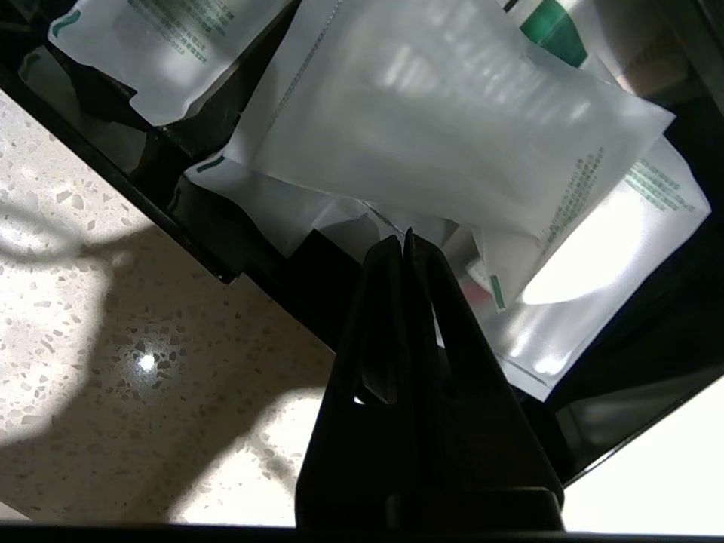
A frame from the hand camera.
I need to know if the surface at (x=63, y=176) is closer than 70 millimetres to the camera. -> no
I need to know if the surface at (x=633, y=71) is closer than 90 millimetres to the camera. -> no
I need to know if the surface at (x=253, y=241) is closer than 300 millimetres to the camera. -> yes
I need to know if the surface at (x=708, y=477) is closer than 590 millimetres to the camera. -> yes
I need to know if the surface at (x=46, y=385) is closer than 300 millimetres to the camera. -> yes
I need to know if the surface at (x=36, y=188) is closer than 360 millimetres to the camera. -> yes
